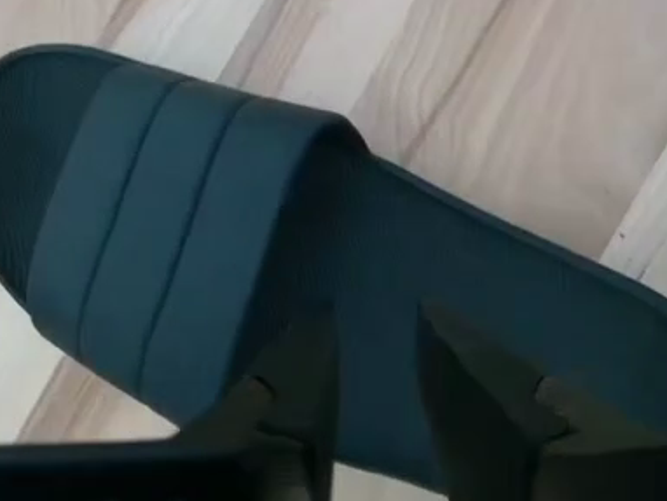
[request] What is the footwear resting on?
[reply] It is resting on a pale wood-look floor.
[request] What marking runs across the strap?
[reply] Two grooves run across the strap, dividing it into three bands.
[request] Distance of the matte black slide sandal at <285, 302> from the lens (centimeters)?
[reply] 14.4 cm
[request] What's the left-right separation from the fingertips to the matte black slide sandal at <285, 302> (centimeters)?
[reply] left 2.0 cm
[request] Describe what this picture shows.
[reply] A dark blue-green slide sandal lies on a light wood-grain surface, with the dark fingers of a gripper in front of it.
